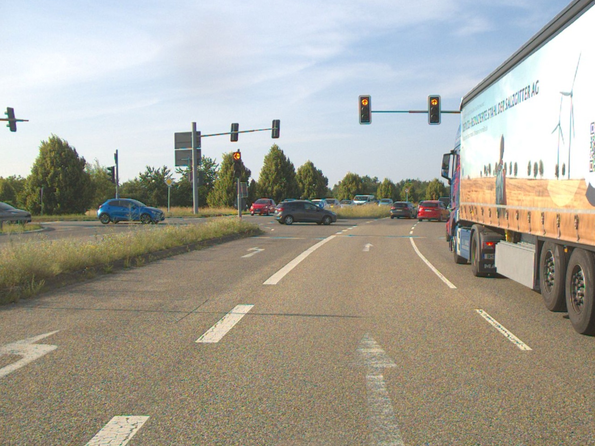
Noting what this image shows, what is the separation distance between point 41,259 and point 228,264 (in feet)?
18.5

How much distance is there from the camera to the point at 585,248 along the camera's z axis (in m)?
9.02

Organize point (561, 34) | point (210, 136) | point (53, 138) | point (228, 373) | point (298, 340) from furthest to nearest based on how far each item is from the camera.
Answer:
point (53, 138) → point (210, 136) → point (561, 34) → point (298, 340) → point (228, 373)

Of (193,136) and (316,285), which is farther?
(193,136)

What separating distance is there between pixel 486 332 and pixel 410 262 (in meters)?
10.5

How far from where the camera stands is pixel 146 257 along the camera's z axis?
1901cm

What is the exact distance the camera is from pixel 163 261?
62.9 ft

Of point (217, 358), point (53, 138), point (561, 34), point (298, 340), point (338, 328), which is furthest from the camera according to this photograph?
point (53, 138)

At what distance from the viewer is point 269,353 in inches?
302

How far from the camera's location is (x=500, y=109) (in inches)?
531

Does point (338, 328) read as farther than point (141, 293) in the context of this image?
No

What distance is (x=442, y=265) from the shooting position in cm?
1859

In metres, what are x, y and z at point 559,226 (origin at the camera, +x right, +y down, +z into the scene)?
(3.48, 0.04, 9.80)

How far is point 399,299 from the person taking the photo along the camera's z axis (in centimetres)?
1193

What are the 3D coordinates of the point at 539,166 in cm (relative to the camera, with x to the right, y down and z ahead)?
(356, -80, 1083)

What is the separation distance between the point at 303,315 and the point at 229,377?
3634 millimetres

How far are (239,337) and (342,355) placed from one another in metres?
1.45

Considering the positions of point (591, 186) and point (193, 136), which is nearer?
point (591, 186)

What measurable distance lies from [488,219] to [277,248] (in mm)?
11215

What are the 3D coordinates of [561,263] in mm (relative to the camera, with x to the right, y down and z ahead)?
(3557, 515, 9936)

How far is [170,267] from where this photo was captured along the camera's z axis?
17.4 metres

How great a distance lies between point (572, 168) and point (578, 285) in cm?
141

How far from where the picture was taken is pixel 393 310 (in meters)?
10.7
